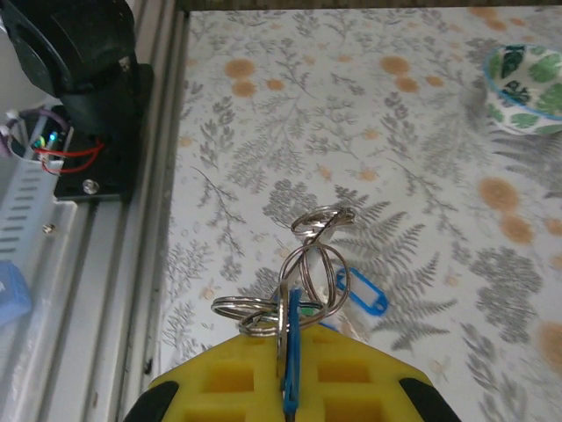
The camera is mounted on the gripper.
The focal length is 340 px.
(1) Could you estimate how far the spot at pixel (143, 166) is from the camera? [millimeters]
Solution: 345 millimeters
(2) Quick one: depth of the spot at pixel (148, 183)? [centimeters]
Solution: 33.7 centimeters
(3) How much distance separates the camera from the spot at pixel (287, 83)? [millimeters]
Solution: 421 millimeters
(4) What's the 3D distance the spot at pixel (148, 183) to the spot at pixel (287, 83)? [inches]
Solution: 8.1 inches
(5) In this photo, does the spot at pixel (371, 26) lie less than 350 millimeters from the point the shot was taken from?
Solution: nope
